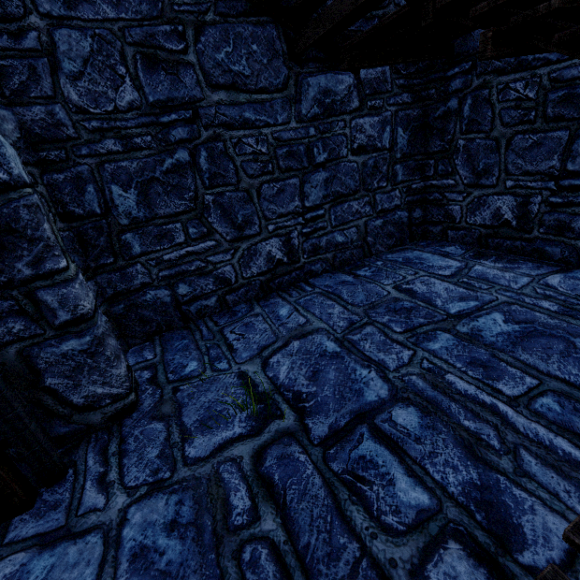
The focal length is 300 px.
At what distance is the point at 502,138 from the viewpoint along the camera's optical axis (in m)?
4.48

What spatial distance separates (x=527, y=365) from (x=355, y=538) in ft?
7.15

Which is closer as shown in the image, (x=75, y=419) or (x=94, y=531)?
(x=94, y=531)

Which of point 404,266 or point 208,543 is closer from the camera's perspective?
point 208,543

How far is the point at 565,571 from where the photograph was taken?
152 centimetres

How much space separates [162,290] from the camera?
437 cm

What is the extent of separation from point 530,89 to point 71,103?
5.68m

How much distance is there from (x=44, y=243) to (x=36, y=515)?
6.90 feet

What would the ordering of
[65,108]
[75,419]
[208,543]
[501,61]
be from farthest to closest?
[501,61] > [65,108] > [75,419] > [208,543]

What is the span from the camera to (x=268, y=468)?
7.52ft

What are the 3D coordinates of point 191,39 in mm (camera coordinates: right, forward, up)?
(-1200, 3627, 3031)

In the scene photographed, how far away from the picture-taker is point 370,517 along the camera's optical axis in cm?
188

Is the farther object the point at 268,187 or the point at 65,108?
the point at 268,187

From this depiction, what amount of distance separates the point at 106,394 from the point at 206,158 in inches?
123

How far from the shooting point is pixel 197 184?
4.15 m

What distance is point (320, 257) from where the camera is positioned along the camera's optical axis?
5.41 m

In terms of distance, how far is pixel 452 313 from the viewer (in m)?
3.70

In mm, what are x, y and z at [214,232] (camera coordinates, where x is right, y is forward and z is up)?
(-1128, 4447, 857)

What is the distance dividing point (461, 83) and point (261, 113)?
3.20m

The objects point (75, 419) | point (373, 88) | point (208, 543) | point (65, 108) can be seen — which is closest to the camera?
point (208, 543)

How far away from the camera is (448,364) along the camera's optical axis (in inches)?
116

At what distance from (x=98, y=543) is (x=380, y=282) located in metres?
4.33

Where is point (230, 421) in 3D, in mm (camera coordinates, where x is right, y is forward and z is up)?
(-557, 2774, -1224)
